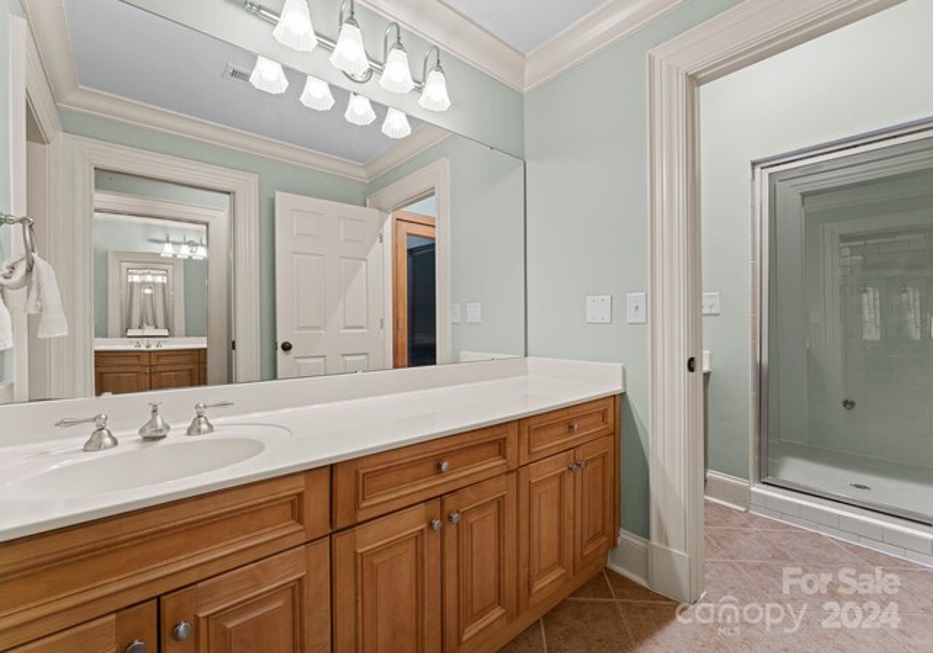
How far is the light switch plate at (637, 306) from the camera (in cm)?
176.2
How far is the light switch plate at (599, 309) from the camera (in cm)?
189.6
